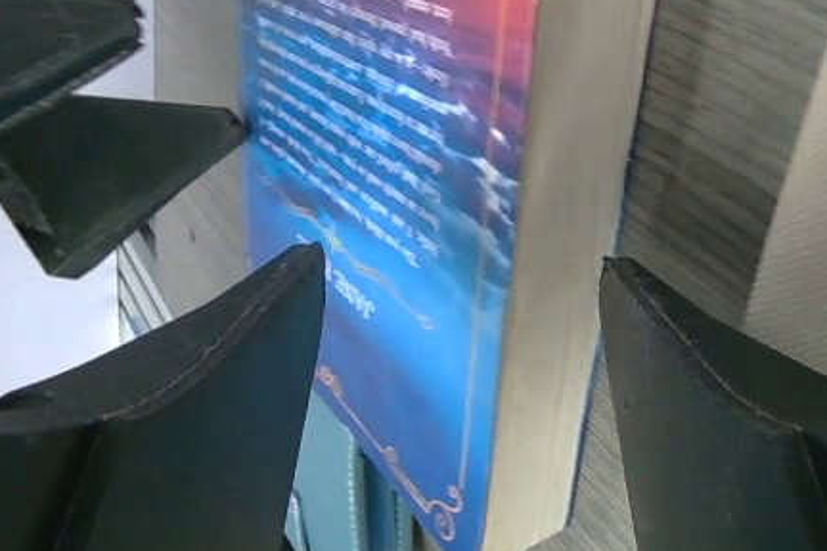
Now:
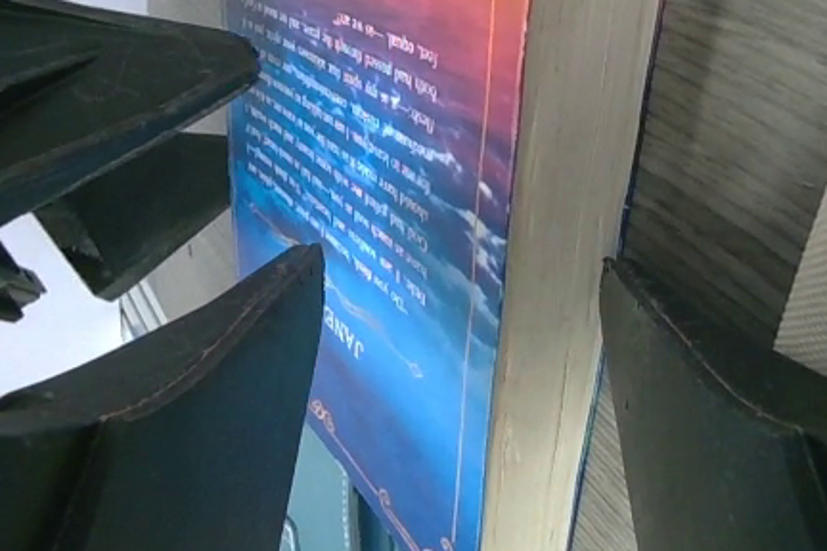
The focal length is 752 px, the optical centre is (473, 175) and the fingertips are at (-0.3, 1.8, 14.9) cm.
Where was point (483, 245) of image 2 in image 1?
[495, 190]
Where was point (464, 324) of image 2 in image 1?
[475, 270]
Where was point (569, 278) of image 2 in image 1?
[575, 227]
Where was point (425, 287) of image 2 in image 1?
[437, 239]
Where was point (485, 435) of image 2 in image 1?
[495, 377]
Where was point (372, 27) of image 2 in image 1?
out of view
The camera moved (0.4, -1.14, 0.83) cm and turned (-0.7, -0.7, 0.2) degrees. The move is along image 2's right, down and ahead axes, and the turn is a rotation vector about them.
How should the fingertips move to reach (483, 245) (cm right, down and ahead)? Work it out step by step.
Match in image 1: (495, 190)
Lens distortion: small
Without the rotation = (495, 190) rotated by (0.7, 0.7, -0.2) degrees = (504, 181)
Disparity in y = 181 - 245 = -64 px
Pixels from centre = 181 - 175 = 6 px
Depth = (focal length * move down - pixels from centre * move ahead) / disparity = (752 * (-1.14) - 6 * 0.83) / (-64) = (-857.28 - 4.98) / (-64) = -862.26 / (-64) = 13.5 cm
Right of the camera = (x - centre x) * depth / focal length = (483 - 473) * 13.5 / 752 = 0.2 cm
Down from the camera = (y - centre y) * depth / focal length = (245 - 175) * 13.5 / 752 = 1.3 cm
From the fingertips = (right, down, depth) - fingertips = (0.2, 1.3, 13.5) - (-0.3, 1.8, 14.9) = (0.5, -0.5, -1.4) cm
If I closed now, would that point be between the fingertips? maybe
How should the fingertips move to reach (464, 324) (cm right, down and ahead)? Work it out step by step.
Match in image 1: (475, 270)
Lens distortion: small
Without the rotation = (475, 270) rotated by (0.7, 0.7, -0.2) degrees = (484, 261)
Disparity in y = 261 - 324 = -63 px
Pixels from centre = 261 - 175 = 86 px
Depth = (focal length * move down - pixels from centre * move ahead) / disparity = (752 * (-1.14) - 86 * 0.83) / (-63) = (-857.28 - 71.38) / (-63) = -928.66 / (-63) = 14.7 cm
Right of the camera = (x - centre x) * depth / focal length = (464 - 473) * 14.7 / 752 = -0.2 cm
Down from the camera = (y - centre y) * depth / focal length = (324 - 175) * 14.7 / 752 = 2.9 cm
From the fingertips = (right, down, depth) - fingertips = (-0.2, 2.9, 14.7) - (-0.3, 1.8, 14.9) = (0.1, 1.1, -0.2) cm
If I closed now, would that point be between the fingertips? yes
